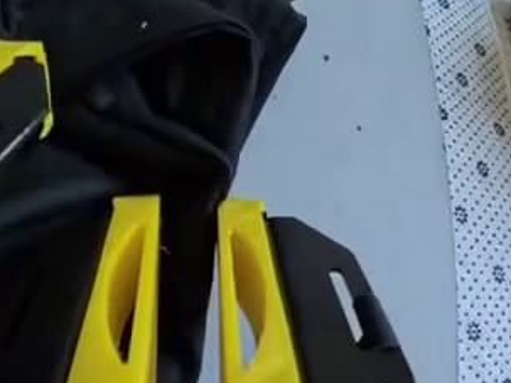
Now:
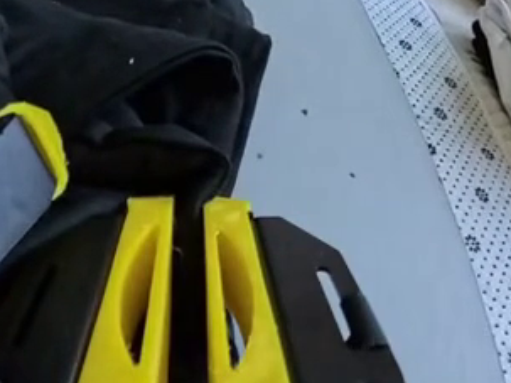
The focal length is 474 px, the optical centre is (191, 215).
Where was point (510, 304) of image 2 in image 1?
[482, 279]
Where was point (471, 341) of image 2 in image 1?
[435, 306]
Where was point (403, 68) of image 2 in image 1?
[435, 26]
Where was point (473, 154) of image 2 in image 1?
[484, 126]
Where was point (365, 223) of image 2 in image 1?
[360, 177]
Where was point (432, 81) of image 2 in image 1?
[461, 45]
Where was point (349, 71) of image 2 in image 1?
[380, 22]
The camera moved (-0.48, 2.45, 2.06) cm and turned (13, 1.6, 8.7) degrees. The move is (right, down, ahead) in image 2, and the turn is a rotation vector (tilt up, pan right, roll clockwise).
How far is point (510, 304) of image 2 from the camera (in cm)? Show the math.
In image 1: (482, 279)
Lens distortion: too large to triangulate
Depth by eye ≈ 30.4 cm
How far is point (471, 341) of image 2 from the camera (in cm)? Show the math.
In image 1: (435, 306)
Lens distortion: too large to triangulate
Depth by eye ≈ 27.6 cm
